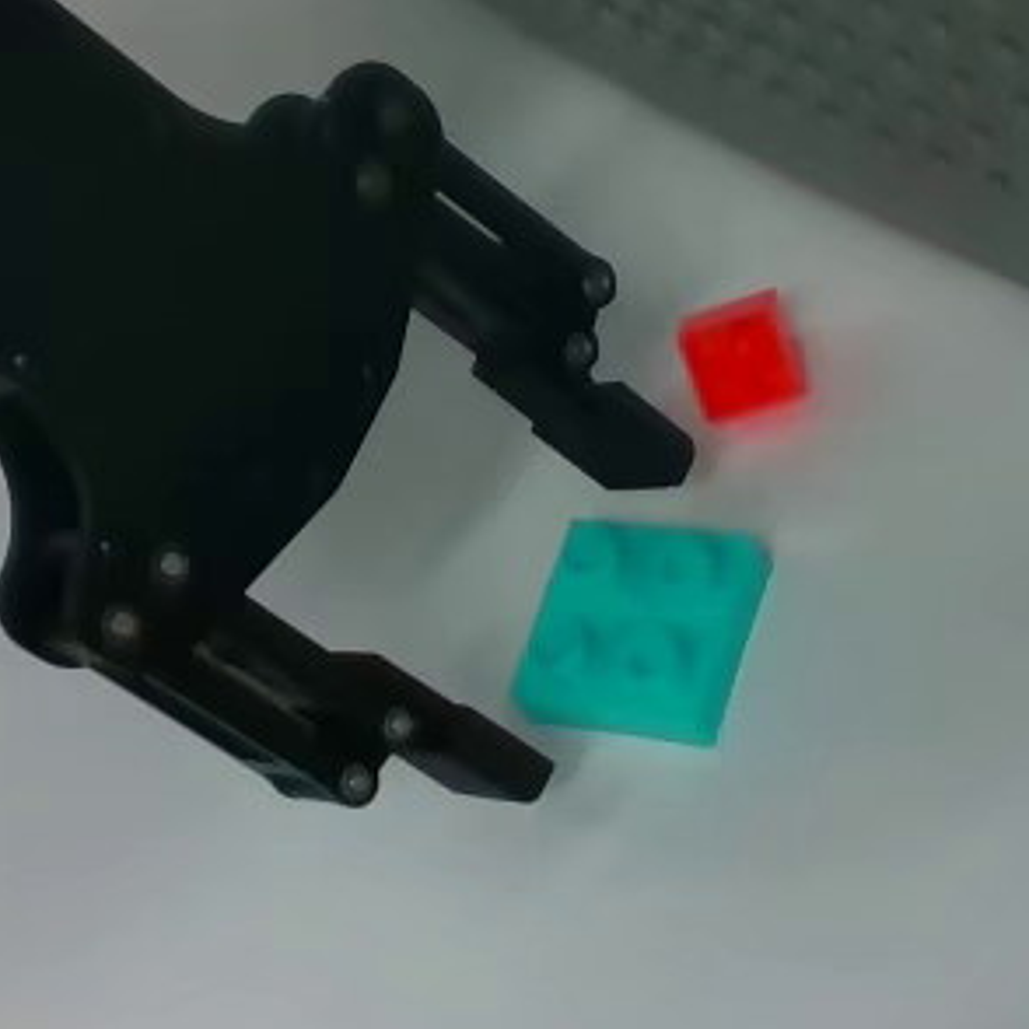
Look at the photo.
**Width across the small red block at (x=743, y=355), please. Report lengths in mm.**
It's about 17 mm across.

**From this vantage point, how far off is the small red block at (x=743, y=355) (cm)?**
It's 32.8 cm away.

